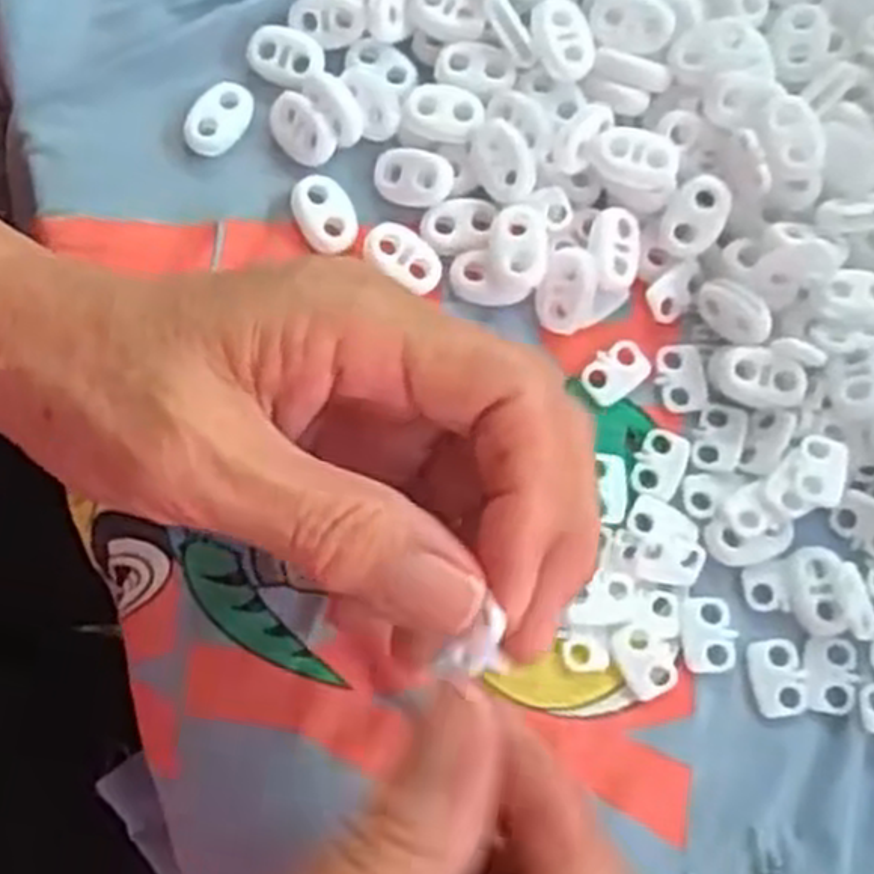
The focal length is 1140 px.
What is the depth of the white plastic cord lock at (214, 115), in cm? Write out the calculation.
Opposite edges: (242, 86), (194, 153)
Real size ≈ 2.3 cm
Apparent size = √((242 − 194)² + (153 − 86)²) = 82 px
Distance = focal length × real size ÷ apparent size = 1140 × 2.3 ÷ 82 = 32.0 cm
